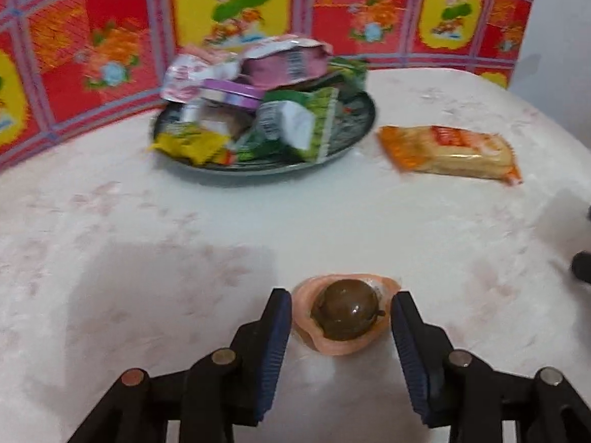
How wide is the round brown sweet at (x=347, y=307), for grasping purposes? Looks like 2.7 cm.
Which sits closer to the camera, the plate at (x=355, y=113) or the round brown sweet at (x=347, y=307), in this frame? It looks like the round brown sweet is nearer.
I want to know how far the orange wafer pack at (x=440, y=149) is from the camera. Roughly 19.4 cm from the viewpoint.
